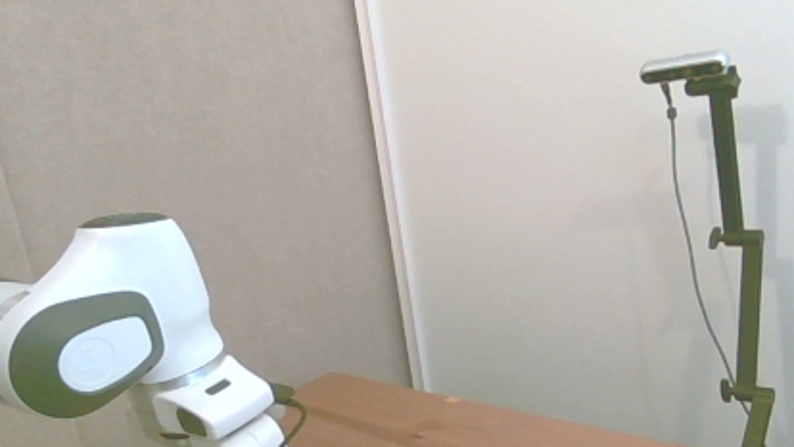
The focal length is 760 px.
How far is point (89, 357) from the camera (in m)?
0.540
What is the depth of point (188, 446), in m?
0.672
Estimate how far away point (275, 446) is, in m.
0.628
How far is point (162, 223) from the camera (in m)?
0.606
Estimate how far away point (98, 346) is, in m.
0.545
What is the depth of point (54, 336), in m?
0.525
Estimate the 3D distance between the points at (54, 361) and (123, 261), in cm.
9.3
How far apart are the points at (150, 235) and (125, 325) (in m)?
0.077
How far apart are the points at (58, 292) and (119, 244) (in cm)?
5.8
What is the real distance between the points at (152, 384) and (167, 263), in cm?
10.0
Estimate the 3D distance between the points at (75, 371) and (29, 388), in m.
0.031
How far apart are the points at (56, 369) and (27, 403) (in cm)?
3.9
